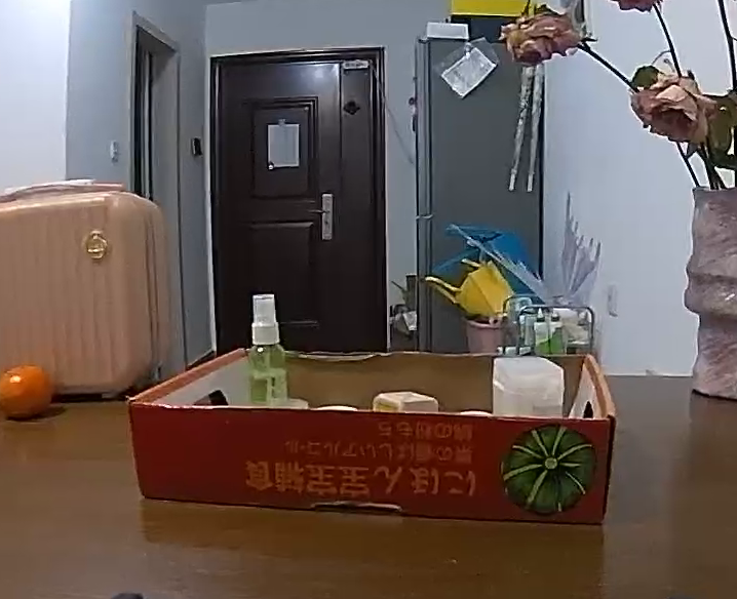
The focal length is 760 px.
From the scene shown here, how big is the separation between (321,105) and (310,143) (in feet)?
0.887

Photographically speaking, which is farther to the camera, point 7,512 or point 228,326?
point 228,326

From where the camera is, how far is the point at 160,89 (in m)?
4.308

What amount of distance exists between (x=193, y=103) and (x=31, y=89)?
77.32 inches

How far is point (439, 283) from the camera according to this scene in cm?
308.6

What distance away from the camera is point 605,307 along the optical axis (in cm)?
223.7

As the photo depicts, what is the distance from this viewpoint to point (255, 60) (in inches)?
196.73

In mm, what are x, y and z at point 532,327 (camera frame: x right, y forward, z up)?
(489, 2257, -80)

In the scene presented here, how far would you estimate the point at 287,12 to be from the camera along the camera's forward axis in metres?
4.932

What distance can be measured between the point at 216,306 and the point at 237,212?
0.652 meters

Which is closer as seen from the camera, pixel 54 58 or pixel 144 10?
pixel 54 58

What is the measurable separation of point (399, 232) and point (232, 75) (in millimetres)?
1580

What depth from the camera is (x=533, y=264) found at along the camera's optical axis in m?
3.314

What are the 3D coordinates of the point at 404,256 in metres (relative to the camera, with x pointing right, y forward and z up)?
(0.239, 5.063, 0.283)

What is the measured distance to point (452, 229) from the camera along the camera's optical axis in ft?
10.114

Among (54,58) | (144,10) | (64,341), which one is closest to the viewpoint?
(64,341)

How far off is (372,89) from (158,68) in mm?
1449

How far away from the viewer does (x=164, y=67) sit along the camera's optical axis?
4302 millimetres

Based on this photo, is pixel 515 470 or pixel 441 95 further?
pixel 441 95

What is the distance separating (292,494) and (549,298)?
8.072ft

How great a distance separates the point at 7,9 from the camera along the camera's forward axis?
9.333 ft

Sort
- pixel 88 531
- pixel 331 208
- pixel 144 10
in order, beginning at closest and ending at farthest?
1. pixel 88 531
2. pixel 144 10
3. pixel 331 208

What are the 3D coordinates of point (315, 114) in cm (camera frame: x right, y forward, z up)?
(-35.9, 504.0, 125.3)
